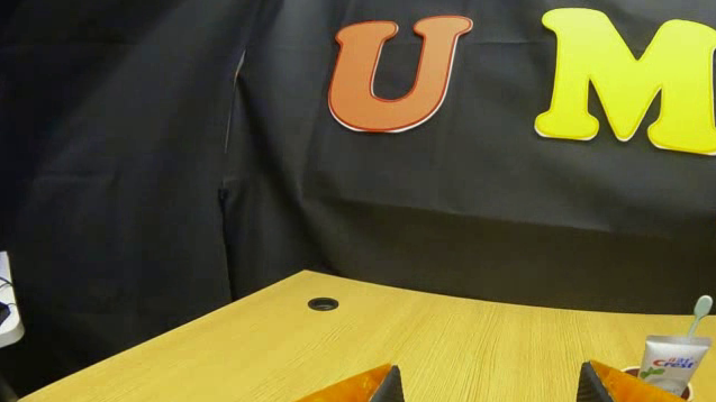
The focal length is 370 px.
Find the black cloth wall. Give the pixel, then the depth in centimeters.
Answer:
(501, 182), 56.7 centimeters

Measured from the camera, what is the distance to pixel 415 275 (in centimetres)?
64.9

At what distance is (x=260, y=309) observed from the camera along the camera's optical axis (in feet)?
1.768

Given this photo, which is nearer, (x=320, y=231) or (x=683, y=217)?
(x=683, y=217)

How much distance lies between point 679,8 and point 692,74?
0.168m

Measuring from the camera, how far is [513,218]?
558 millimetres

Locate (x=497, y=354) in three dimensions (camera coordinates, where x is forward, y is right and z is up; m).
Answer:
(0.387, 0.161, -0.220)

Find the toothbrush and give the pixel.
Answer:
[700, 310]

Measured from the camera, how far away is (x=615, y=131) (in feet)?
1.535

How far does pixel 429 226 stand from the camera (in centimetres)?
62.9

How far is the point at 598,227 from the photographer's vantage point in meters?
0.487

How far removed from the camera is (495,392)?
0.309m

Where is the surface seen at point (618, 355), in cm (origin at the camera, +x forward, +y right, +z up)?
(33.6, 32.3, -23.6)

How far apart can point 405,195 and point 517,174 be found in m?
0.205

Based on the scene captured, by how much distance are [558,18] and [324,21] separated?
1.590 feet

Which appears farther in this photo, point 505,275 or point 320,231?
point 320,231

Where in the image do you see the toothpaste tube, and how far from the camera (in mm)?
(676,362), 132 mm

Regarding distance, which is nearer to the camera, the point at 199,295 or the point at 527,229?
the point at 527,229

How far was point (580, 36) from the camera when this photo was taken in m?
0.486

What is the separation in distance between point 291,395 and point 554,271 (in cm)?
47.0
